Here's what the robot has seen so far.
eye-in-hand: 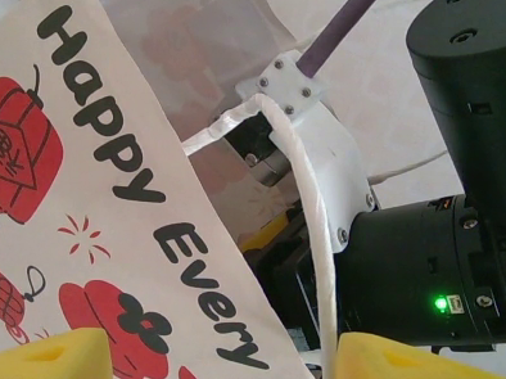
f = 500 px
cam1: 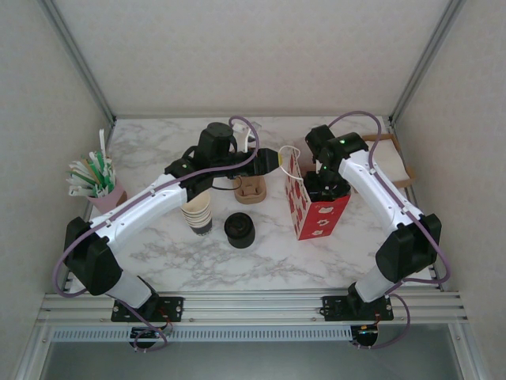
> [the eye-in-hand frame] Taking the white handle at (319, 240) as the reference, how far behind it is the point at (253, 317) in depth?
29 mm
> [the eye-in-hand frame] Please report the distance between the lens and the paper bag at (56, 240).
191 mm
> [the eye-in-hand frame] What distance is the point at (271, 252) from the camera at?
190 mm
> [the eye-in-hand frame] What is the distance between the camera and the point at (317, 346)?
179 mm
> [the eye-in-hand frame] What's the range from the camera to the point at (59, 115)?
162 mm
